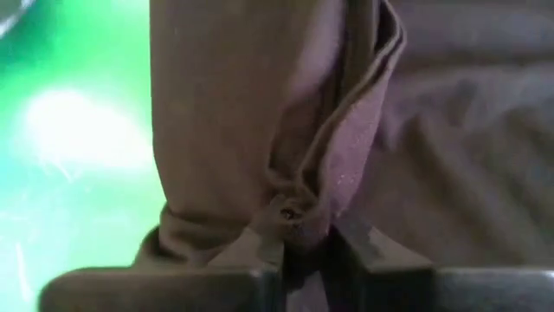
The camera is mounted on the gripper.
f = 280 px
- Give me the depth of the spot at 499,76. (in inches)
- About 5.7 inches from the camera.
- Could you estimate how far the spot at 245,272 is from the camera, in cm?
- Approximately 3.4 centimetres.
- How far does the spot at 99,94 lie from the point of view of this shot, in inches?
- Close to 7.8 inches.
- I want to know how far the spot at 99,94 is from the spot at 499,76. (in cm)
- Close to 24.7 centimetres.
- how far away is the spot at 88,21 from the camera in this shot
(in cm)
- Depth: 22.1 centimetres.
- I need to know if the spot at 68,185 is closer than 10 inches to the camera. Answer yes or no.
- Yes
